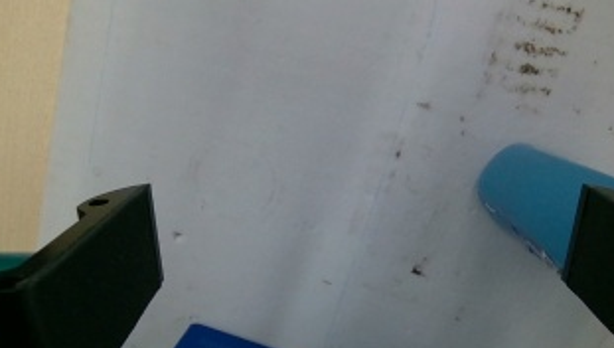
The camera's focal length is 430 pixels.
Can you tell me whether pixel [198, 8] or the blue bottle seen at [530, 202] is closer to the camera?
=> blue bottle seen at [530, 202]
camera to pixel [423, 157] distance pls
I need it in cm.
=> 25.4
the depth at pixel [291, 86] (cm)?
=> 25.4
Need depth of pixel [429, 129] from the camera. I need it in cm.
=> 25.0
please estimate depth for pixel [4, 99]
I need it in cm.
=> 28.3
